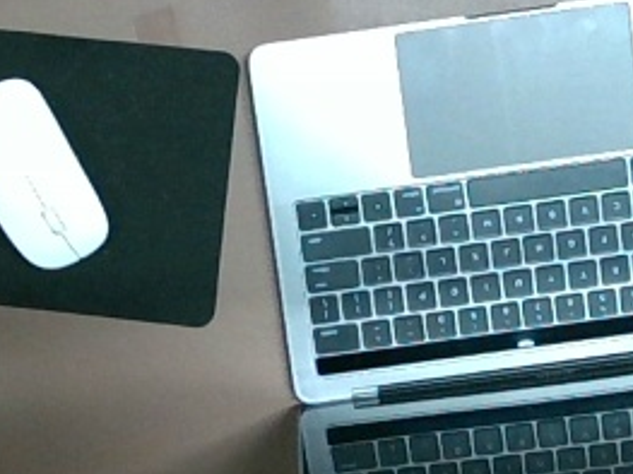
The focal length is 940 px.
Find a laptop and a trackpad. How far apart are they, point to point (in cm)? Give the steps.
Laptop: at (540, 198), depth ≈ 53.3 cm
Trackpad: at (535, 90), depth ≈ 53.1 cm
Gap across the image ≈ 6.2 cm
Depth gap = 53.3 − 53.1 = 0.2 cm
Distance = √(gap across the image² + depth gap²) = √(6.2² + 0.2²) = 6.2 cm
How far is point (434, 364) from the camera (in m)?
0.540
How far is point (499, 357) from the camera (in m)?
0.539
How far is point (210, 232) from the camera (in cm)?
54.4
